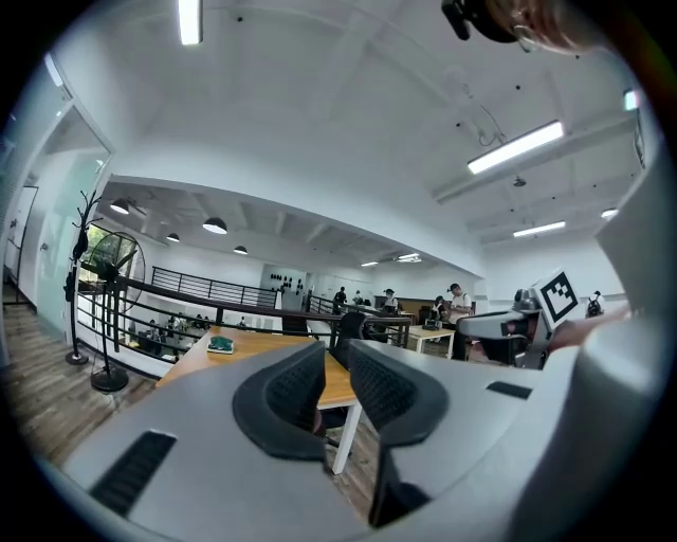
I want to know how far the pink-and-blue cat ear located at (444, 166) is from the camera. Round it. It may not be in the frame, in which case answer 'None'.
None
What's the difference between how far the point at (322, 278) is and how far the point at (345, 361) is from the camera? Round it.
6.3 m
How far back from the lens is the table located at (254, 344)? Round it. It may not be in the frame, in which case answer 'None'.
1.1 m
